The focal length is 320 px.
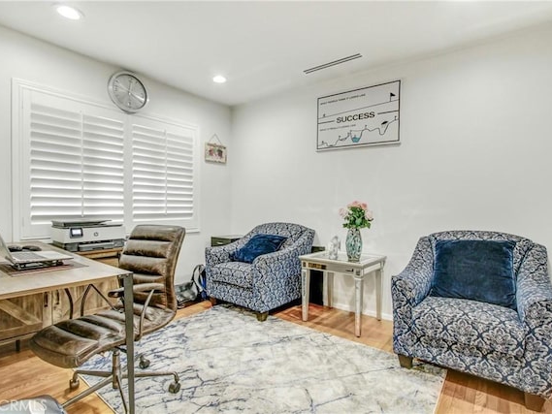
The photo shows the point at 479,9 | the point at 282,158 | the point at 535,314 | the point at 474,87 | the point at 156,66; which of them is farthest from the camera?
the point at 282,158

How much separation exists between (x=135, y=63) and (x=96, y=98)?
52 cm

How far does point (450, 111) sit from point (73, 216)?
3649mm

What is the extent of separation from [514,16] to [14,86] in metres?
4.01

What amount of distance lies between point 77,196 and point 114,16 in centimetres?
163

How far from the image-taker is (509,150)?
2.66 meters

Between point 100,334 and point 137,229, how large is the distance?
0.81 m

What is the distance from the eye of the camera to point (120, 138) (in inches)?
134

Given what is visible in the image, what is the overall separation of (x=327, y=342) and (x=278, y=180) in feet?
6.90

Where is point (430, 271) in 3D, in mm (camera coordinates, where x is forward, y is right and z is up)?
(2586, 1237, -522)

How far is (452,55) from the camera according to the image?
293cm

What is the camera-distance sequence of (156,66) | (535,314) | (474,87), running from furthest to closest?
(156,66)
(474,87)
(535,314)

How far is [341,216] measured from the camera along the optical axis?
336 cm

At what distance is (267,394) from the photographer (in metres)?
1.95

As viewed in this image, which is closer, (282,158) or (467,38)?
(467,38)

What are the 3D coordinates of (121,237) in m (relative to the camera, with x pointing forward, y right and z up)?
(3.00, -1.43, -0.28)

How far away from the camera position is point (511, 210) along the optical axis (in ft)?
8.68

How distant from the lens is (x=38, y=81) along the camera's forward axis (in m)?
2.83

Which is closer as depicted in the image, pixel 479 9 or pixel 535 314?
pixel 535 314

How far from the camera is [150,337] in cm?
273

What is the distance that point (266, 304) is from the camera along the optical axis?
3086 mm

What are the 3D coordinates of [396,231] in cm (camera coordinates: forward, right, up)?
(323, 120, -24)

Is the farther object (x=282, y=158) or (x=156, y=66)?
(x=282, y=158)
